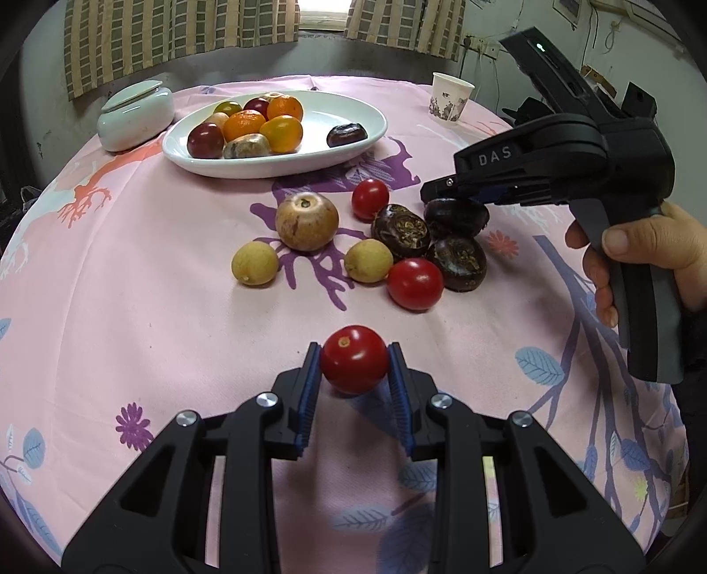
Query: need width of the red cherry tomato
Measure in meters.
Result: About 0.028 m.
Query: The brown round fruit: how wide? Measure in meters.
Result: About 0.039 m.
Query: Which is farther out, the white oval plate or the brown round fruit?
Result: The white oval plate.
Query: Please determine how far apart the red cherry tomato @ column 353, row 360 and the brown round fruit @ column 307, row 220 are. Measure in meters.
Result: About 0.089 m.
